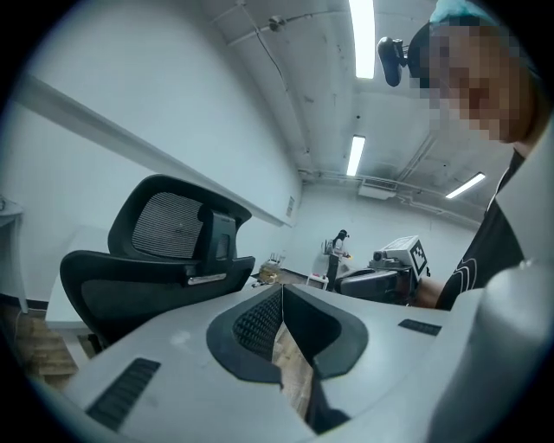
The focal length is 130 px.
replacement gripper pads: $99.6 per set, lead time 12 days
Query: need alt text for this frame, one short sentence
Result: Fisheye view of a white-walled room with a black mesh chair on the left and a person with a blurred face on the right.
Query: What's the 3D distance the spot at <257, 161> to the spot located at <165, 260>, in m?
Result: 1.97 m
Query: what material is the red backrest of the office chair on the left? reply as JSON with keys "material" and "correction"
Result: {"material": "mesh", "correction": "the backrest is black, not red"}
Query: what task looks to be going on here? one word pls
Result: Teleoperation
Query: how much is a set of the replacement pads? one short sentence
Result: A set of replacement gripper pads costs $99.6.
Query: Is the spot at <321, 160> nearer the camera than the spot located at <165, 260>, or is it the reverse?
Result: the spot located at <165, 260>
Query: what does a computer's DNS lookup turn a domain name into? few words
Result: An IP address
